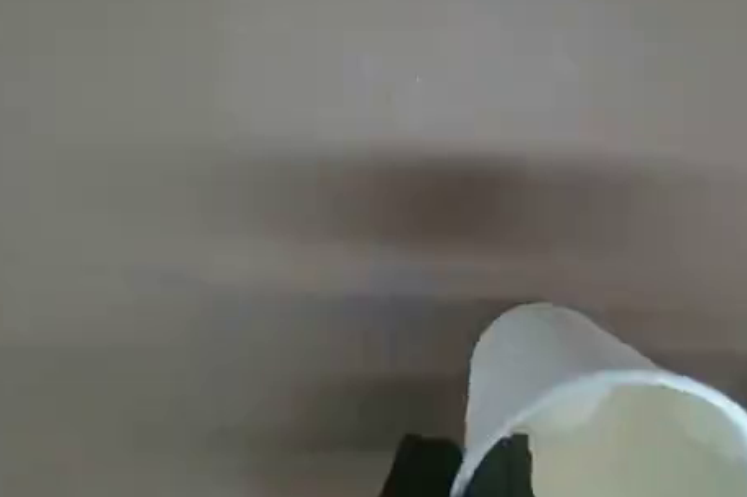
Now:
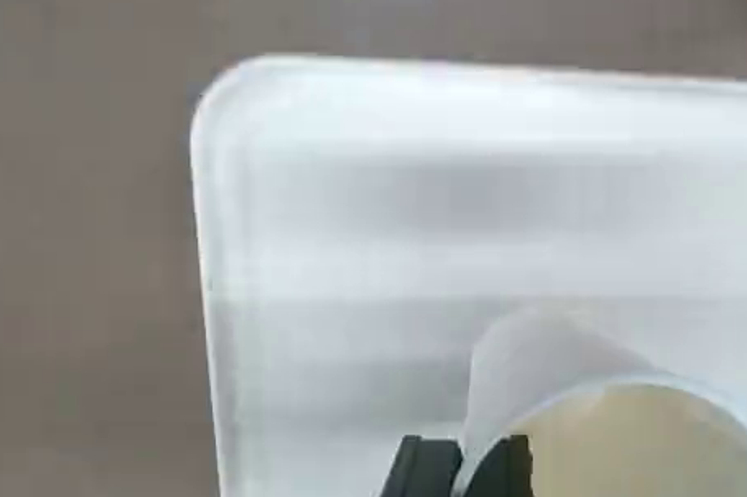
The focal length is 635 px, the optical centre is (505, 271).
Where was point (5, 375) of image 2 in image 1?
out of view
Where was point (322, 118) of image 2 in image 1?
out of view
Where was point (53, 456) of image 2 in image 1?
out of view
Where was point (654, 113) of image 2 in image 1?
out of view
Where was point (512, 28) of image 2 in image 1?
out of view
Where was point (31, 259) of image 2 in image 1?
out of view
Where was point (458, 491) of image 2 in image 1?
on the gripper
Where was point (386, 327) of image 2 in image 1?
out of view
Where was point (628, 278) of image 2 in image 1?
out of view
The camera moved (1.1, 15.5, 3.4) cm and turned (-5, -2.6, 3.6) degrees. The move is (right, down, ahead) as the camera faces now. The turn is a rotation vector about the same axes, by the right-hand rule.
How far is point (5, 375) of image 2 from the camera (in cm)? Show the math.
Match in image 1: out of view, so can't triangulate
Depth by eye: about 25.3 cm
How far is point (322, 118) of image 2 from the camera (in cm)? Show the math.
Match in image 1: out of view, so can't triangulate
Depth by eye: about 22.8 cm
